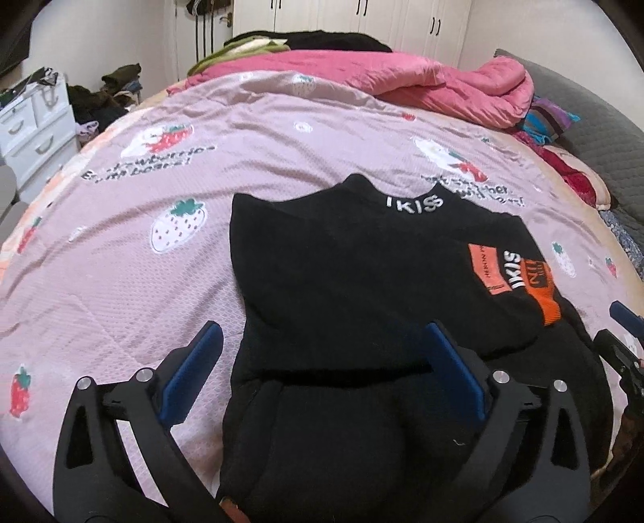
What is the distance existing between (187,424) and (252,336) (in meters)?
0.076

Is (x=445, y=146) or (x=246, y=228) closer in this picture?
(x=246, y=228)

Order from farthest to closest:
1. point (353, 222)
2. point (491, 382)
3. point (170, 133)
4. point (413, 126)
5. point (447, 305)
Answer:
point (413, 126)
point (170, 133)
point (353, 222)
point (447, 305)
point (491, 382)

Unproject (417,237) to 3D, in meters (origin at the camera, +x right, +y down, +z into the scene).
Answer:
(0.100, -0.020, 0.244)

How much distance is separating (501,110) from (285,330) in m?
1.365

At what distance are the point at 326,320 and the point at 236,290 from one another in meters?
0.079

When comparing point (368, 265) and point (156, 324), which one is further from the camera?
point (368, 265)

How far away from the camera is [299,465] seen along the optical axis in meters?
0.098

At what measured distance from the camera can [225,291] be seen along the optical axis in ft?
0.601

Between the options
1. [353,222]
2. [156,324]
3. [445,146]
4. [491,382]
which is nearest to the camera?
[491,382]

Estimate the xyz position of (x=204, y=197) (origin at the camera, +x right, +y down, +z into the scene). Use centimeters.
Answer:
(-13.2, -6.6, 25.1)

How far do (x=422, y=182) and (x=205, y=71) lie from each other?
0.890 metres

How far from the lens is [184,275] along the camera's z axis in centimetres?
18.4

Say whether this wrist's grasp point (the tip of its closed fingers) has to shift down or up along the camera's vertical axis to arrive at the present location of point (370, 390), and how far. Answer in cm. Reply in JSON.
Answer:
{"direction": "down", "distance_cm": 5.3}

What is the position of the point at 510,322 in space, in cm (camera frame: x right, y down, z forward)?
(17.6, 6.2, 17.6)

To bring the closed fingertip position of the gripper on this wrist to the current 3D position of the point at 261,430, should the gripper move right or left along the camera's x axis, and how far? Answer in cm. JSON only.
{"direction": "left", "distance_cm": 3.3}

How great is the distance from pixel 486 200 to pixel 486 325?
25.8cm

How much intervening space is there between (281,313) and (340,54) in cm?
85.5

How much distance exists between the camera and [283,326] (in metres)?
0.150

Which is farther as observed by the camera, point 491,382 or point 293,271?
point 293,271

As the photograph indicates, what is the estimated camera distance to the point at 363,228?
239 millimetres

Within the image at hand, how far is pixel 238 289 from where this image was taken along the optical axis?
18.7 centimetres

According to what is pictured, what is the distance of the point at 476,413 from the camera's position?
0.054 meters

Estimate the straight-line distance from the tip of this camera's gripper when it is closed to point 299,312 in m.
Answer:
0.028

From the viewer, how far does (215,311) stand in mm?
171

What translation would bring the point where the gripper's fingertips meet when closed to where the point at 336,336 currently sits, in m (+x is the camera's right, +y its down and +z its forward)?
(0.010, 0.015, 0.017)

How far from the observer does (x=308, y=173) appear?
0.295m
